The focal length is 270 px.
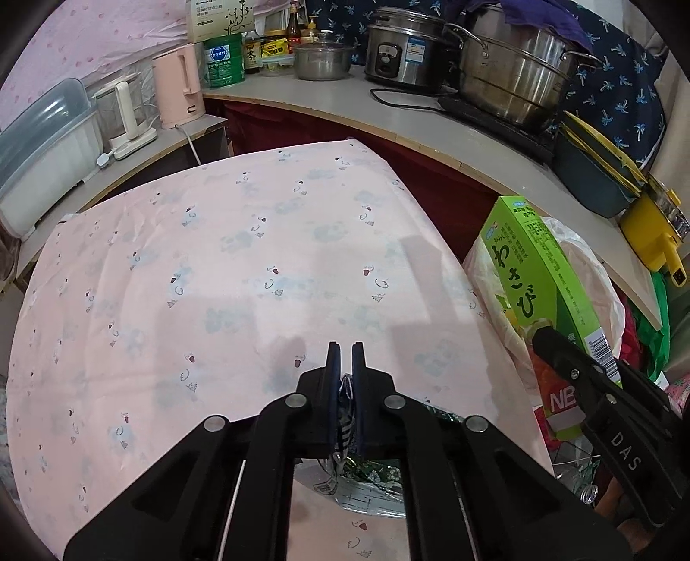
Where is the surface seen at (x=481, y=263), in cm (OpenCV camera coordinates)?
(13.7, -1.7, 24.5)

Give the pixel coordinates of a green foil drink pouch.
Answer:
(371, 479)

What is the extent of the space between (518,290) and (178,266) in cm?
30.7

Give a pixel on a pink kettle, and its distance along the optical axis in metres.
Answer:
(179,86), 0.470 metres

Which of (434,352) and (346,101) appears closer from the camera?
(434,352)

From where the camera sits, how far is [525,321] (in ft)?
0.471

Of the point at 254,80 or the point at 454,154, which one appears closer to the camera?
the point at 454,154

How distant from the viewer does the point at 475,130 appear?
1.498ft

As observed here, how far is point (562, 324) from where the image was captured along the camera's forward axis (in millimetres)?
115

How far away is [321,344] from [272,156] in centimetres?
30.8

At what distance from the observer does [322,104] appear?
463 mm

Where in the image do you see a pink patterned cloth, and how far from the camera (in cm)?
(207, 276), 23.7 cm

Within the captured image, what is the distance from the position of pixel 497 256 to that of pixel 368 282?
11.6 centimetres

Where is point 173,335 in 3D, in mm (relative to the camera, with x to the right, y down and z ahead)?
(-153, 50, 197)

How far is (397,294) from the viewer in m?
0.236

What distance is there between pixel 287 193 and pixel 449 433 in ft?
1.015

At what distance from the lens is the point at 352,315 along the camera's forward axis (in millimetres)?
222

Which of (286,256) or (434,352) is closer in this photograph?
(434,352)

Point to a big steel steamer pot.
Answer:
(515, 69)

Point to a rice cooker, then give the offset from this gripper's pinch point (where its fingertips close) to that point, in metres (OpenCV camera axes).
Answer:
[403, 54], offset (0.154, -0.631, 0.370)

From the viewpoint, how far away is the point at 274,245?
0.264 meters

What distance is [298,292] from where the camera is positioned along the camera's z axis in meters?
0.232
